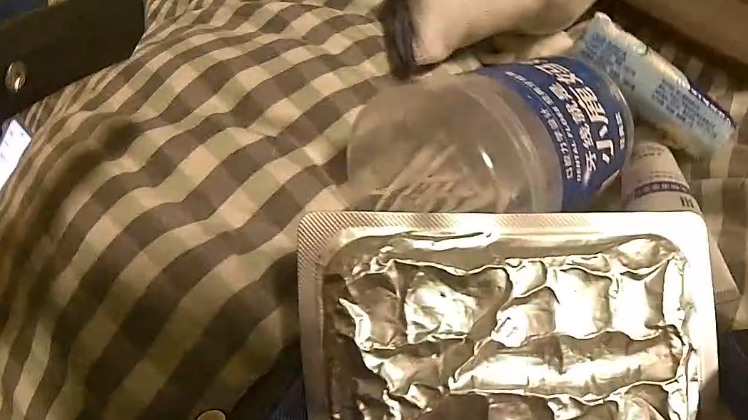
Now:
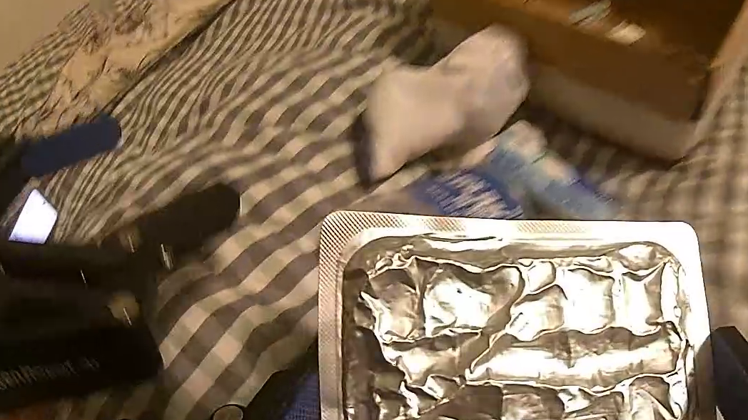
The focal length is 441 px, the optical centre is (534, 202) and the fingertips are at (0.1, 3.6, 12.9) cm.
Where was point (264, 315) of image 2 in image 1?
[246, 270]
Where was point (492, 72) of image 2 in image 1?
out of view
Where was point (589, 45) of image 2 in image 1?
out of view
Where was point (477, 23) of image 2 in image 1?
out of view
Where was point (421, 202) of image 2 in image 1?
[496, 86]
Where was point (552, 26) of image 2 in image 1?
out of view
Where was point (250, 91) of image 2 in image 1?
out of view
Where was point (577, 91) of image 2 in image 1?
out of view
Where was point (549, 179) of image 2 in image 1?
[659, 80]
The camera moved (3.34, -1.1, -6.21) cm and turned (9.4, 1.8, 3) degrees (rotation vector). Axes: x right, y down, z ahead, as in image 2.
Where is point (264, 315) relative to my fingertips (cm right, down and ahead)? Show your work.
Same point in image 1: (246, 270)
Lens distortion: too large to triangulate
Depth: about 15.2 cm
Right of the camera: about -11.1 cm
Down from the camera: about 4.6 cm
Offset = (right, down, depth) - fingertips = (-11.1, 4.6, 15.2) - (0.1, 3.6, 12.9) = (-11.2, 1.0, 2.3) cm
Would the fingertips close on that exact spot? no
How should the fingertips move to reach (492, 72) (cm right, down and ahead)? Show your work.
Same point in image 1: out of view, so can't triangulate
Depth: about 24.3 cm
Right of the camera: about -2.4 cm
Down from the camera: about -7.4 cm
Offset = (right, down, depth) - fingertips = (-2.4, -7.4, 24.3) - (0.1, 3.6, 12.9) = (-2.5, -11.0, 11.4) cm
Would the fingertips close on that exact spot? no
